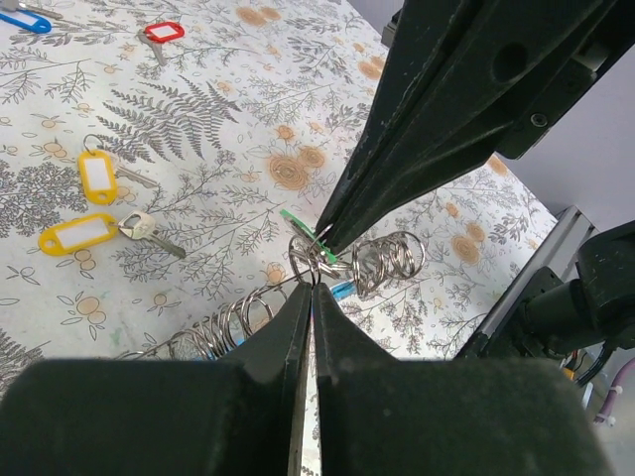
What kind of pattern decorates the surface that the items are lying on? A botanical print of plants and leaves
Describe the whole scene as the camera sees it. A black gripper reaches over a light, plant-patterned table covering, with its tips at some coiled metal wire that has green and blue pieces among it. Keys with yellow, red and blue tags are spread over the left side of the table. Beyond the table's right edge there is a grey area with black equipment and some cables.
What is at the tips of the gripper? Coiled metal wire with a bit of green
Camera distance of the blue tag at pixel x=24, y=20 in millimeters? 338 mm.
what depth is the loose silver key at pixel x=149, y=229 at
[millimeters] 287 mm.
